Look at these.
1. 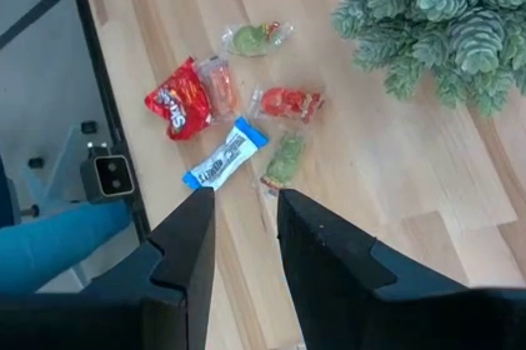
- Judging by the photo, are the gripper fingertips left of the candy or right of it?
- Right.
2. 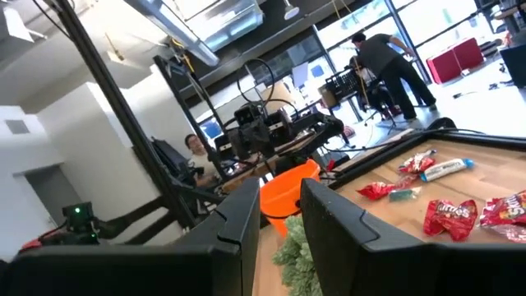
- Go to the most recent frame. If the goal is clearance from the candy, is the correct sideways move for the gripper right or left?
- Left.
